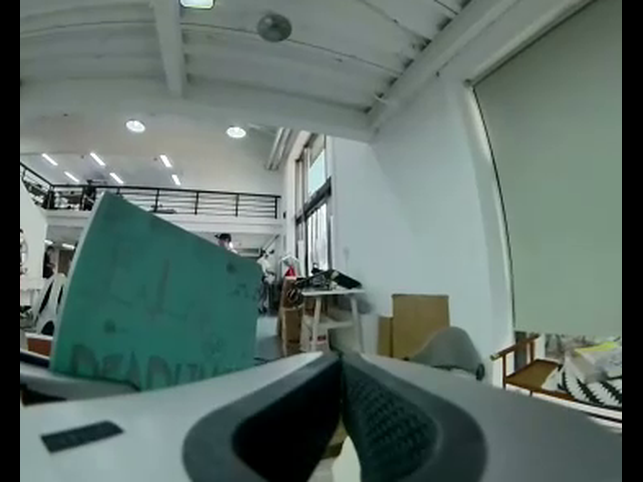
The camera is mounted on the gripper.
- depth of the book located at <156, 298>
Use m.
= 0.17
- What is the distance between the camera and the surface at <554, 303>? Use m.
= 1.00
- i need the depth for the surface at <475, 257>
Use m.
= 1.33
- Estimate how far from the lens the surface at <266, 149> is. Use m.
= 7.74
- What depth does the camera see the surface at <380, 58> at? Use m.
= 1.70
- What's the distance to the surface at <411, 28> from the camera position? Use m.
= 1.37
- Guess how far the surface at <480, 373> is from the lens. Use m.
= 1.08
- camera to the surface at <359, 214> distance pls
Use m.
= 2.84
